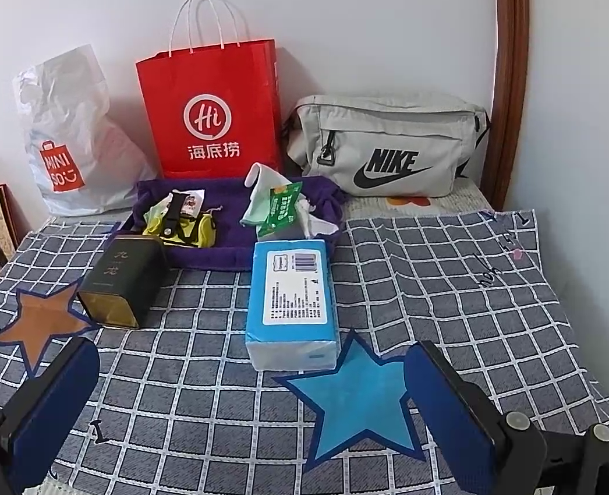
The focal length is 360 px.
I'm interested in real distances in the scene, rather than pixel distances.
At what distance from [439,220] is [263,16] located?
49.1cm

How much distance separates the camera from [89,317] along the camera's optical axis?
40.6 cm

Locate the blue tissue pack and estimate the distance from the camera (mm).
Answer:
(292, 293), 382 mm

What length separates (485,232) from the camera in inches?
21.84

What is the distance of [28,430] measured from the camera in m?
0.057

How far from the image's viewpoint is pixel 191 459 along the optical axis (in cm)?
28.5

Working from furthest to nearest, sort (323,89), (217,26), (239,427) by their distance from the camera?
(323,89), (217,26), (239,427)

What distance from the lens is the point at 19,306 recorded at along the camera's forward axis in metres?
0.420

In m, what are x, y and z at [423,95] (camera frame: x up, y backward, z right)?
(0.299, -0.649, 0.248)

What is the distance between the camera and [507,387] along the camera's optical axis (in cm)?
33.0

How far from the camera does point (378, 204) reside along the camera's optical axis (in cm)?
63.0

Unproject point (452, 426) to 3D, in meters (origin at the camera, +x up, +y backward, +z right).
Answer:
(-0.047, -0.082, 0.041)

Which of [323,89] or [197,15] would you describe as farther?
[323,89]

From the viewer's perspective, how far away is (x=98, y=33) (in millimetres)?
552

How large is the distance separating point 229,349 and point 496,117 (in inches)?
28.28

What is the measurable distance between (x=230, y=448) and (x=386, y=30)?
718 mm

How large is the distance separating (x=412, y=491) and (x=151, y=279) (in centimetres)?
39.4

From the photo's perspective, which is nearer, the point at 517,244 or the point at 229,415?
the point at 229,415
